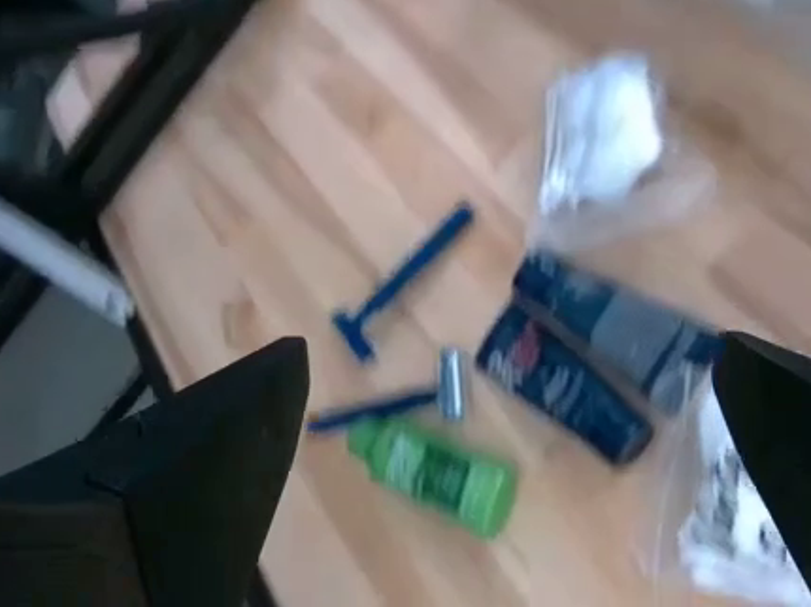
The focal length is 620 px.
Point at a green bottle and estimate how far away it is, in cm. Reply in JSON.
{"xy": [455, 477], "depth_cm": 31.0}
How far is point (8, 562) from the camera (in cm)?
4.5
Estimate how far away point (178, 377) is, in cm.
45.9
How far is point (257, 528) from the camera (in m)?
0.087
